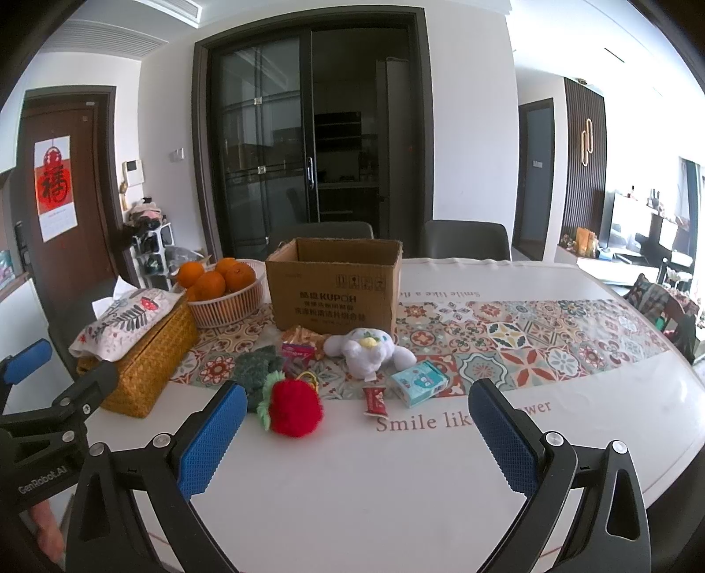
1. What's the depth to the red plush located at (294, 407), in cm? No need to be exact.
30
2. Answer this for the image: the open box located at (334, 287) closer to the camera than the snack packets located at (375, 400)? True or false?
False.
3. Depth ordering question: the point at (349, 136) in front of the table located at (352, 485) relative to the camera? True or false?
False.
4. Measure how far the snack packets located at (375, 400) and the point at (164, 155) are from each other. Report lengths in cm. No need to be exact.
212
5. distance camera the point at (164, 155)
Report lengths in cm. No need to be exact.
138
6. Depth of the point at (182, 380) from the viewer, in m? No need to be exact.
0.40
